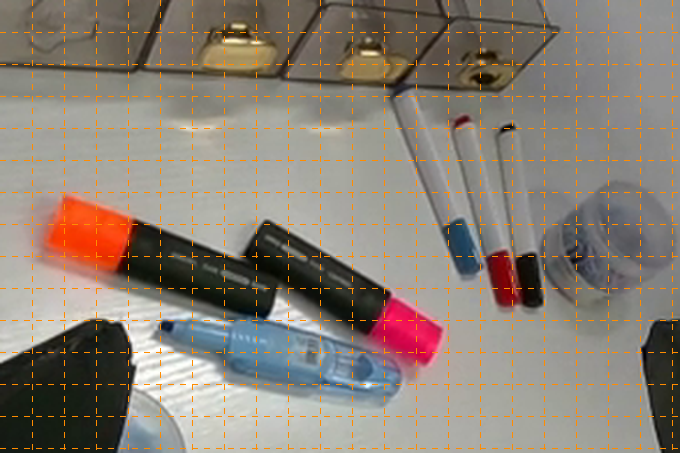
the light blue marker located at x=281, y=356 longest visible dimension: 11.7 cm
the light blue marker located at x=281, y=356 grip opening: 2.5 cm
